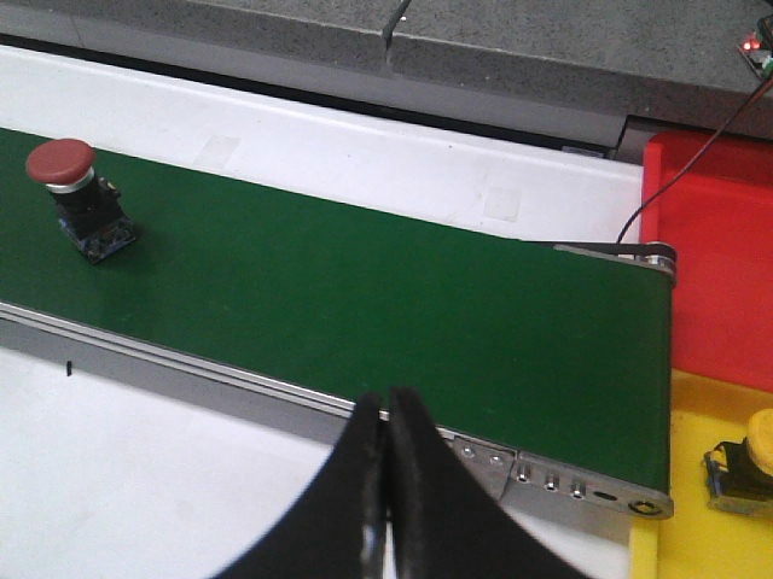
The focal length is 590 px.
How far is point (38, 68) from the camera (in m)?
0.661
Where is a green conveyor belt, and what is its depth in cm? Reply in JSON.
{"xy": [533, 349], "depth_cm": 35.1}
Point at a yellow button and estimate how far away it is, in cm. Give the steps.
Pixel: (761, 422)
Edges: (760, 410), (760, 468)
Size in pixels = 468 − 410 = 58 px
Physical size ≈ 3.0 cm
Distance = focal length × physical size / size in pixels = 590 × 3.0 / 58 = 30.5 cm
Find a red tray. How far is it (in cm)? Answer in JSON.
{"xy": [715, 216], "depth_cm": 51.4}
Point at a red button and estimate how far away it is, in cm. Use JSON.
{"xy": [60, 162], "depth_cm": 34.1}
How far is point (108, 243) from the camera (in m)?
0.391
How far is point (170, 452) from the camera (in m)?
0.385
